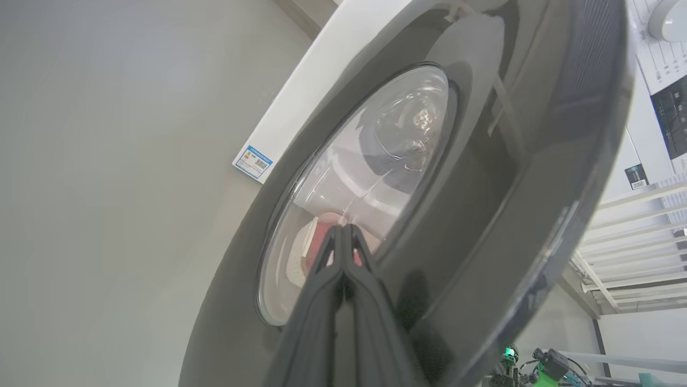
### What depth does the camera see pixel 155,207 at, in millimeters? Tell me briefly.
In this image, the depth of pixel 155,207 is roughly 608mm.

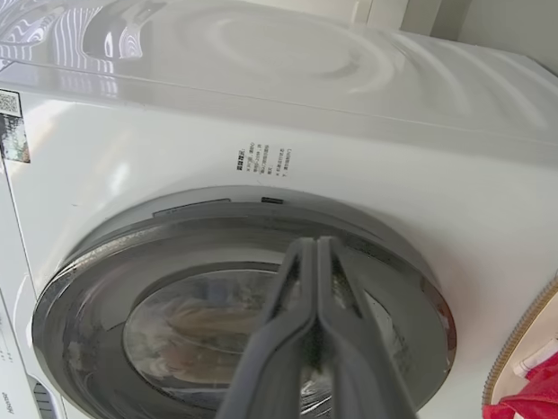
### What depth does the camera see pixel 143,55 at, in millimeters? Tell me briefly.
In this image, the depth of pixel 143,55 is roughly 453mm.

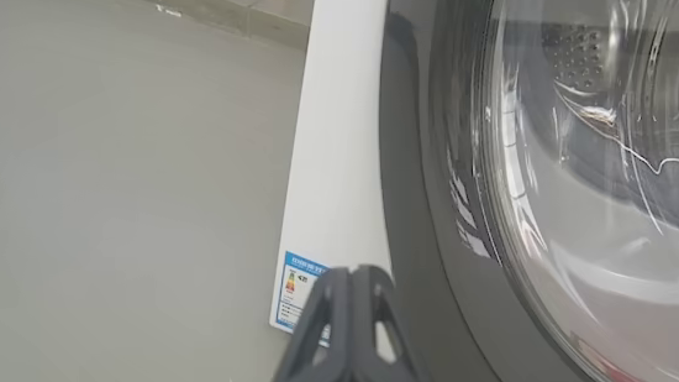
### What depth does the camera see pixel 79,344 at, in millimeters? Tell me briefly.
In this image, the depth of pixel 79,344 is roughly 652mm.

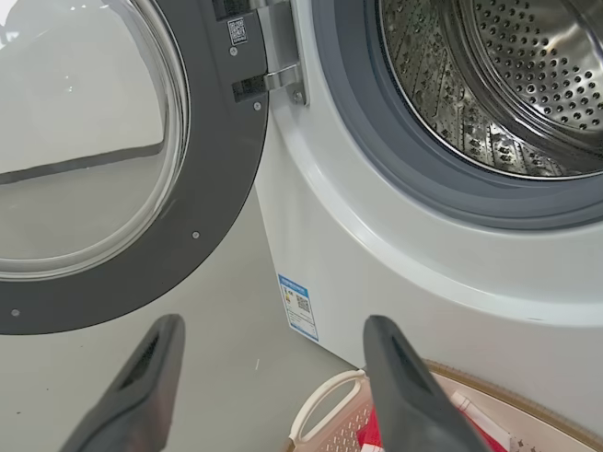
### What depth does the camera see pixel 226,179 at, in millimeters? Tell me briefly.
In this image, the depth of pixel 226,179 is roughly 474mm.

